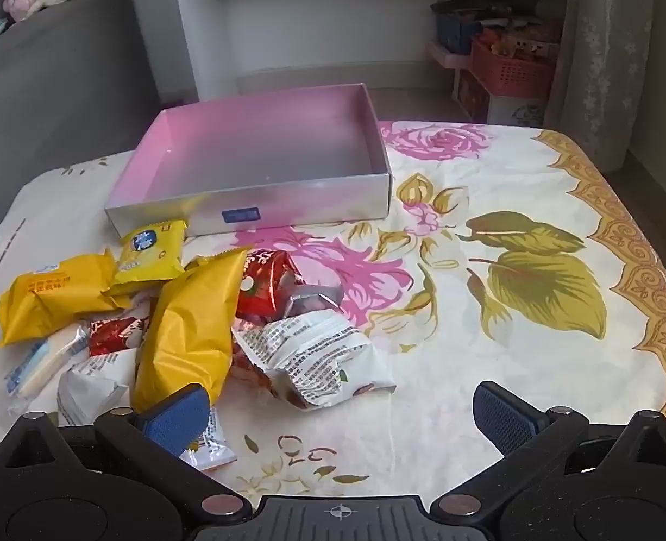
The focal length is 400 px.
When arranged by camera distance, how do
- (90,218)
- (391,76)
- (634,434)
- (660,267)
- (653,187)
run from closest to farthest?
(634,434), (660,267), (90,218), (653,187), (391,76)

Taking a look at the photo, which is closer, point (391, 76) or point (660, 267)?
point (660, 267)

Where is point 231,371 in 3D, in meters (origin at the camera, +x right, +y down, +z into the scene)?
(-0.063, 0.062, 0.242)

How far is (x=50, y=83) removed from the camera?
1.917ft

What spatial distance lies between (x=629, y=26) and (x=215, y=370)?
37.98 inches

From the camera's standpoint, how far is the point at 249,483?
8.04 inches

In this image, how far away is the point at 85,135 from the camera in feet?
2.416

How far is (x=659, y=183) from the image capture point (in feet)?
2.330

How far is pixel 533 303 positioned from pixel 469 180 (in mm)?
153

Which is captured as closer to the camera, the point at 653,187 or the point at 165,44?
the point at 653,187

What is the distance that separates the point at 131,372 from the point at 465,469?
0.210 meters

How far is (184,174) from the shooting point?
0.415 metres

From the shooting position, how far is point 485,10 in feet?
2.839

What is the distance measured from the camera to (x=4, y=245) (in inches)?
14.66

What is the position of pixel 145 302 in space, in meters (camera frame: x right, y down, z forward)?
(-0.135, 0.022, 0.268)

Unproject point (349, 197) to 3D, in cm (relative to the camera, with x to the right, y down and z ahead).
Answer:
(1.3, -6.0, 32.7)

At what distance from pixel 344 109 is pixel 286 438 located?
1.242ft

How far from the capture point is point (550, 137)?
0.445 meters

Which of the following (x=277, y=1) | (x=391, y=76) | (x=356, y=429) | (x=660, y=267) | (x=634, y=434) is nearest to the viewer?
(x=634, y=434)

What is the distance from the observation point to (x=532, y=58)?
0.772m

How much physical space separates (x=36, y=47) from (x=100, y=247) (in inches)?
21.26

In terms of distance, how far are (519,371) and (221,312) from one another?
0.628 ft
